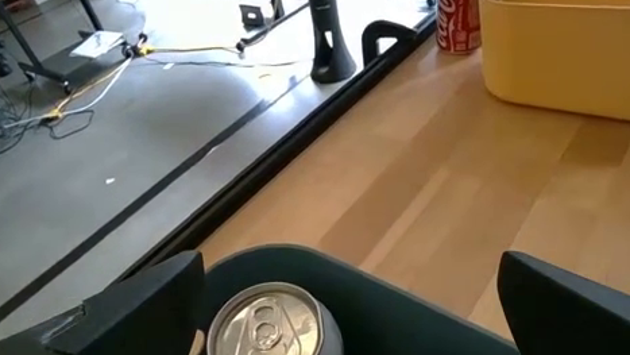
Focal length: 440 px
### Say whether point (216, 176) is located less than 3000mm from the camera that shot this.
Yes

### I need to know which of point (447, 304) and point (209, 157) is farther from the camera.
It would be point (209, 157).

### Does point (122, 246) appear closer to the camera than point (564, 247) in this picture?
No

